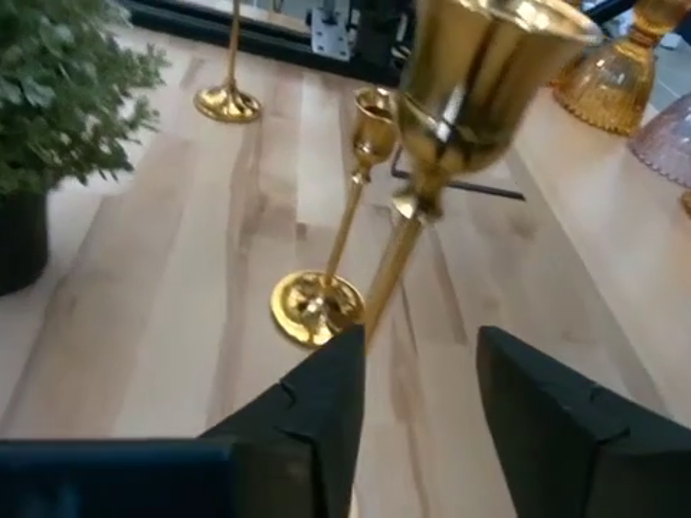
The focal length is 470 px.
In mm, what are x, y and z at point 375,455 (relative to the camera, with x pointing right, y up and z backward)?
(17, -112, -264)

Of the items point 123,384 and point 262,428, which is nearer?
point 262,428

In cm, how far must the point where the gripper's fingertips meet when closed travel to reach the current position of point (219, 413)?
18.9

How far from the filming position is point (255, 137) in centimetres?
47.6

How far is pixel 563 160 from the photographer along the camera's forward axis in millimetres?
259

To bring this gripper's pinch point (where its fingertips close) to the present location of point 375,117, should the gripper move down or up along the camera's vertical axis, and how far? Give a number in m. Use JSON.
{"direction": "up", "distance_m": 0.087}

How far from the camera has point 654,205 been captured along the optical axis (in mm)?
249

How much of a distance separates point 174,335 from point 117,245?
0.087 meters

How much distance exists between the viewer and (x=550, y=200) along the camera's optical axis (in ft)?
0.739

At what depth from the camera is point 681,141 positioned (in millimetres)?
283

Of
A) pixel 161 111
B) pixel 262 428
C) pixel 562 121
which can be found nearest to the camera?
pixel 262 428

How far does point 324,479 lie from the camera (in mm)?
65

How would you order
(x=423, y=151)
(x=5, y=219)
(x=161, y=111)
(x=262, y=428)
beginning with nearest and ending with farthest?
(x=262, y=428), (x=423, y=151), (x=5, y=219), (x=161, y=111)

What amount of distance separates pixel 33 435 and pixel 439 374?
0.231 m

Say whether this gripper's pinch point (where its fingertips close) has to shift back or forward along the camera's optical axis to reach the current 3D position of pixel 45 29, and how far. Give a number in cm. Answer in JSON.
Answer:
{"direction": "forward", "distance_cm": 7.3}

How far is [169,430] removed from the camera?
0.250m

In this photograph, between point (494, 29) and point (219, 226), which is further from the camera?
point (219, 226)

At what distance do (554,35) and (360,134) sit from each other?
16.7 centimetres

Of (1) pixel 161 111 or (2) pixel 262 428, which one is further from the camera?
(1) pixel 161 111

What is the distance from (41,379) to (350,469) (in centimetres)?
23.4

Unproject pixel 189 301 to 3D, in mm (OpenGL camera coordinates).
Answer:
(-101, -28, -313)

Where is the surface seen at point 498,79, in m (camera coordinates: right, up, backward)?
(0.025, 0.029, -0.074)

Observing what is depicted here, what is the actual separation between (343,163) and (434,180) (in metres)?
0.399

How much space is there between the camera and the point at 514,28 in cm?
6.7

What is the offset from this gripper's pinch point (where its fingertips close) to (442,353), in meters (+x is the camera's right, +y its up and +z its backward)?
(0.052, -0.048, -0.223)

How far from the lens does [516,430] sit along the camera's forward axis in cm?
8.2

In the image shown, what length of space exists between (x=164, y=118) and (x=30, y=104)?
11.51 inches
